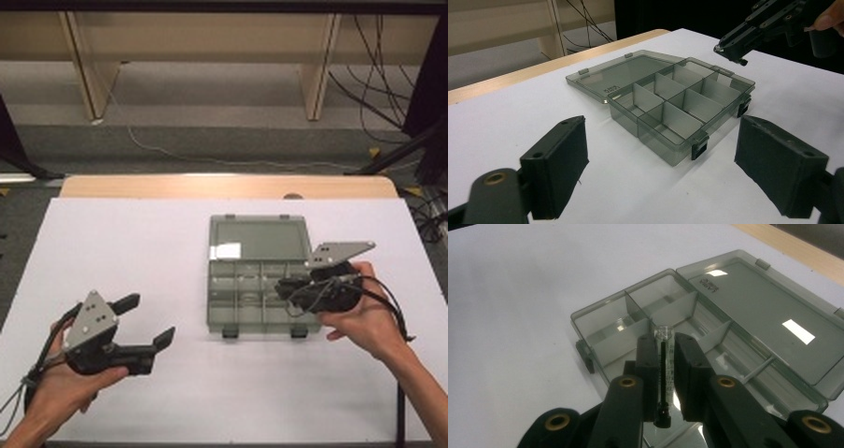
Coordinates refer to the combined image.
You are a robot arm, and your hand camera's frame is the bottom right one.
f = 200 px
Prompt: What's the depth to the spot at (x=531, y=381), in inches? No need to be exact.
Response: Roughly 8 in from the viewpoint.

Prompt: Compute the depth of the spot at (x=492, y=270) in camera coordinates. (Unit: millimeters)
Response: Roughly 310 mm.

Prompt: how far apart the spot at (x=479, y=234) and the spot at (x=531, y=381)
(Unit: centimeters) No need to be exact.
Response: roughly 33 cm

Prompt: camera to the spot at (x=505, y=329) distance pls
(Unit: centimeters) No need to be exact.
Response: Depth: 25 cm.

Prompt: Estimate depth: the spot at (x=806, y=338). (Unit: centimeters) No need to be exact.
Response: Around 23 cm.

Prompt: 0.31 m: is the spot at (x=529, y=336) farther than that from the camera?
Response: No.

